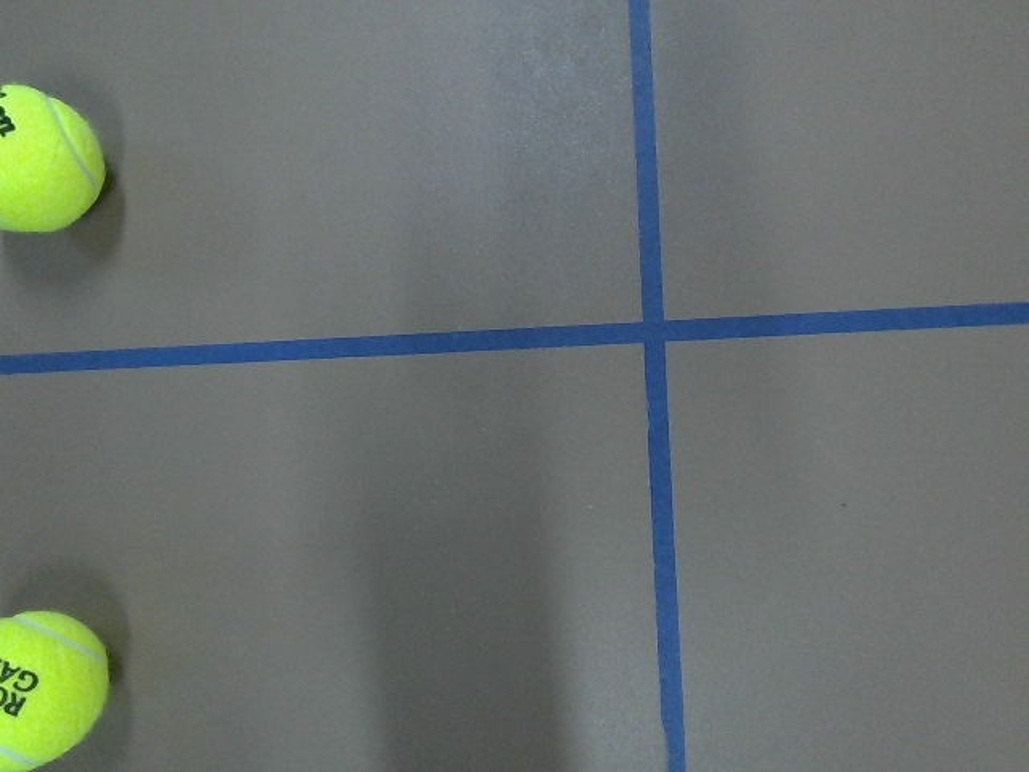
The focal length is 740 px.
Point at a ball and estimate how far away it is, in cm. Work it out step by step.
Location: (52, 156)
Endpoints: (53, 97), (53, 230)
Apparent span = 230 - 97 = 133 px
True span ~ 6.2 cm
Distance from the camera = focal length * true span / apparent span = 740 * 6.2 / 133 = 34.5 cm
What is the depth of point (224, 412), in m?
0.374
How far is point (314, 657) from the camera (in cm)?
36.2
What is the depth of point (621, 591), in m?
0.349
